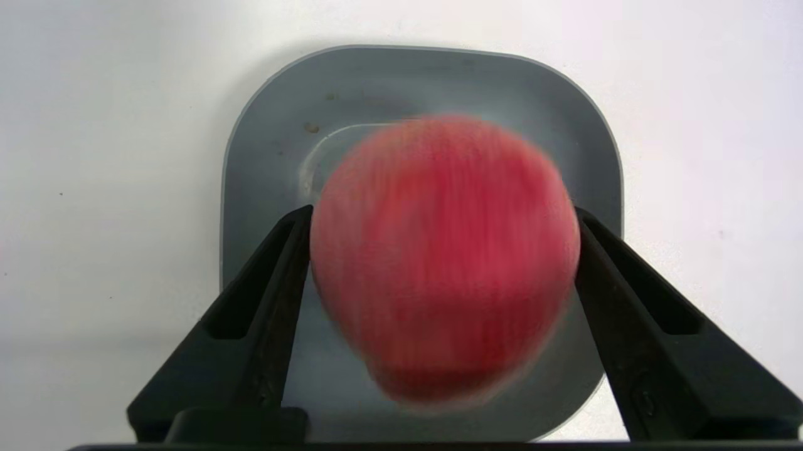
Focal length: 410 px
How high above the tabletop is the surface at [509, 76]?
1.9 centimeters

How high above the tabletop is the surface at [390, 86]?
1.5 centimeters

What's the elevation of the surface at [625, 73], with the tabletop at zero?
0.0 centimeters

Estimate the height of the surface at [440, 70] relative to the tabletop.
1.8 centimeters

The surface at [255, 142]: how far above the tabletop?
1.8 centimeters

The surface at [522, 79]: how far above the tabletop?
1.9 centimeters

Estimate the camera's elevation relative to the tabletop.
15.8 centimeters

